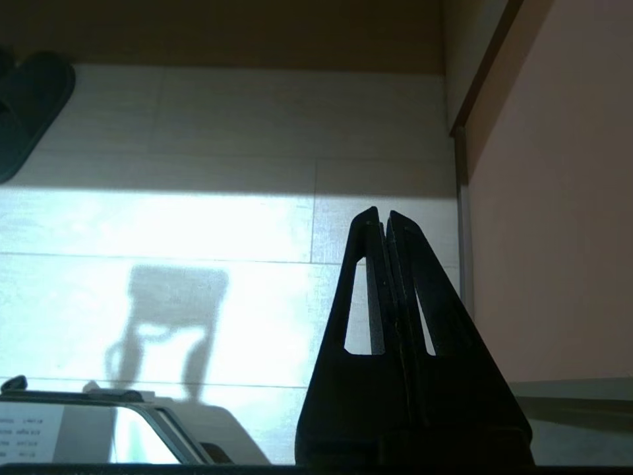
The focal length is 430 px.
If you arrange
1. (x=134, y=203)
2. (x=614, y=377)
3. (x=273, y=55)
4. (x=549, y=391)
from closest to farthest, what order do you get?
(x=614, y=377)
(x=549, y=391)
(x=134, y=203)
(x=273, y=55)

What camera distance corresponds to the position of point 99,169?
79.4 centimetres

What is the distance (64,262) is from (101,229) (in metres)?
0.08

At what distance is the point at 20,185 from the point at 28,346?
0.938 ft

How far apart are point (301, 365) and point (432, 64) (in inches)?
24.28

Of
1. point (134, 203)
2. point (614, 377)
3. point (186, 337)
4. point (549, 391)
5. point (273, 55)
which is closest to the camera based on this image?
point (614, 377)

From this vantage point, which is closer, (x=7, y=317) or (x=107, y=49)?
(x=7, y=317)

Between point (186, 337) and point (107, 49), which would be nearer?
point (186, 337)

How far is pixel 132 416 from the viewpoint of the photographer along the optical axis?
0.42 metres

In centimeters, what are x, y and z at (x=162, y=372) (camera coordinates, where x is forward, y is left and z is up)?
(68.0, 23.7, -20.9)

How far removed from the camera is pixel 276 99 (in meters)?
0.82

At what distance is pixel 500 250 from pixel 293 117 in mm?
456

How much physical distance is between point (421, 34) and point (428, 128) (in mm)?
217

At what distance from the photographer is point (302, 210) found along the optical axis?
74.7 centimetres

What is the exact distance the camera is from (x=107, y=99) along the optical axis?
0.84 m

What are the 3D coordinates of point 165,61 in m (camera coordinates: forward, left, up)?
(0.857, 0.291, 0.343)

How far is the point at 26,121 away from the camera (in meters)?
0.79

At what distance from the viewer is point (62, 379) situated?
2.253 feet

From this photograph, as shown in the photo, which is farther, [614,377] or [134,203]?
[134,203]

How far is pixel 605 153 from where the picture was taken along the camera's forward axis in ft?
1.05

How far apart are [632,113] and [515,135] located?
0.718 ft

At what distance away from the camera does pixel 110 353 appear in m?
0.69

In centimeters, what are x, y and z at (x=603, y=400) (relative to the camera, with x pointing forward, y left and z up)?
(28.0, -20.1, -11.4)
